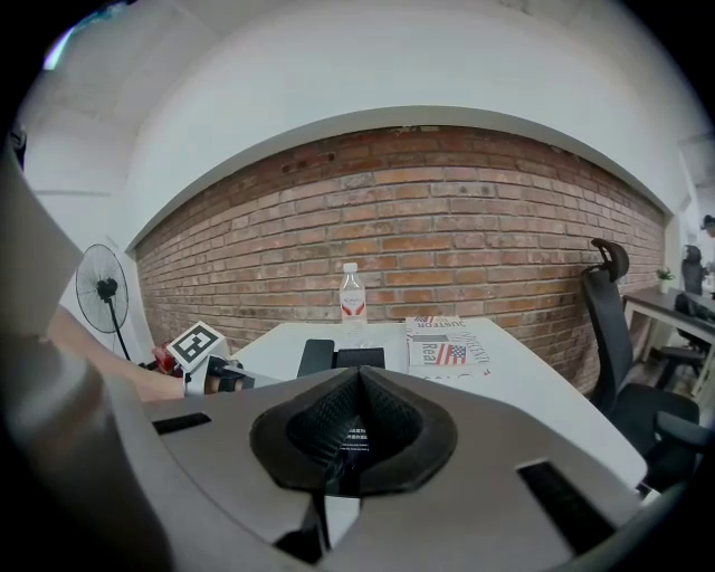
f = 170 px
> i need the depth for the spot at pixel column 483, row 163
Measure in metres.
Close to 0.443 metres.
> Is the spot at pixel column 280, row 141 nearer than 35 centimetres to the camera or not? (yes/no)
no
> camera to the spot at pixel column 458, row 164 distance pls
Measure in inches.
The spot at pixel column 458, row 164 sits about 18.2 inches away.
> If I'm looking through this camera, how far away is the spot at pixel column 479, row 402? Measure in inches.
Looks like 2.3 inches.
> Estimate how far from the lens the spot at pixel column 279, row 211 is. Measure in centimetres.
It's about 60.9 centimetres away.
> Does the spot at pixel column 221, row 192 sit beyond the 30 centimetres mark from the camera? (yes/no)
yes
